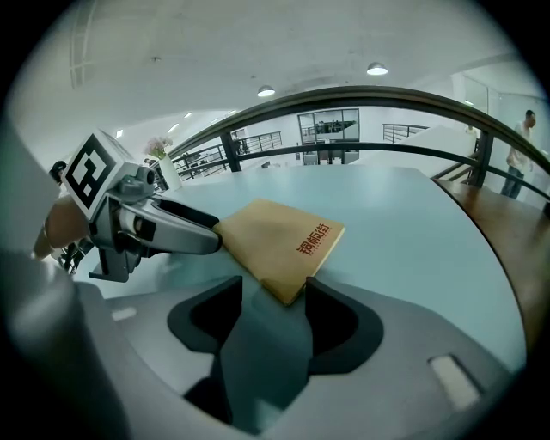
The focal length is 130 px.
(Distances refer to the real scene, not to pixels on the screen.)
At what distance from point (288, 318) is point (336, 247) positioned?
0.302ft

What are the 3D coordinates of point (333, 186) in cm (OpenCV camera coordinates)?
(13.1, -6.2, 27.1)

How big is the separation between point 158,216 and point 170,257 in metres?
0.130

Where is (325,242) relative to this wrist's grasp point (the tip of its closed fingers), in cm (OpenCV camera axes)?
(6.5, -2.1, 3.5)

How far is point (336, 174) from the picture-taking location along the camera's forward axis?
12.95 inches

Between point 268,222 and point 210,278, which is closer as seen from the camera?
point 210,278

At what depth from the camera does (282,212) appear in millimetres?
197

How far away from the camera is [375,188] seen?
231 mm

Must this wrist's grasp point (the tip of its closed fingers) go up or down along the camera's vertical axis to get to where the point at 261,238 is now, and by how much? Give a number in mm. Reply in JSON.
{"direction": "up", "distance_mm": 22}

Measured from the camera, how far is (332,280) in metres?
0.113

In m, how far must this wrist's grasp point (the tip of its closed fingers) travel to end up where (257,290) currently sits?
0.028

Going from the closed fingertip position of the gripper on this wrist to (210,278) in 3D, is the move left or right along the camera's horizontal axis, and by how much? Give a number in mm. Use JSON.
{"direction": "left", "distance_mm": 70}

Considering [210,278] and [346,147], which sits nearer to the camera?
[210,278]

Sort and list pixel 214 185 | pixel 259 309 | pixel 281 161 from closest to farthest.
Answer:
1. pixel 259 309
2. pixel 214 185
3. pixel 281 161

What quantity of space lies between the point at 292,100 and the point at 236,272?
631 millimetres

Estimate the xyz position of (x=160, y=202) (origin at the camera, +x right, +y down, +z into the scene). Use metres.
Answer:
(-0.168, -0.018, 0.155)

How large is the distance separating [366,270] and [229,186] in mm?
436

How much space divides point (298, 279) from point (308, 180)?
0.269m

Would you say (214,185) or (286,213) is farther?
(214,185)

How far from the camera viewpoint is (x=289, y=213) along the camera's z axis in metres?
0.192

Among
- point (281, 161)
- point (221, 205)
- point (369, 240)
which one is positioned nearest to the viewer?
point (369, 240)

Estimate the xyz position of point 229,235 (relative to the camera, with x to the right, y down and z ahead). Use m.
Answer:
(-0.068, 0.031, 0.186)

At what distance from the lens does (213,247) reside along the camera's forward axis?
0.129m

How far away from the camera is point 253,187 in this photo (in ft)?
1.188

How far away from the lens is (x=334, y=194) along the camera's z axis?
244 mm

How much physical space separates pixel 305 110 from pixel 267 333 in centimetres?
67.1

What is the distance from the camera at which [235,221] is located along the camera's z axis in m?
0.209
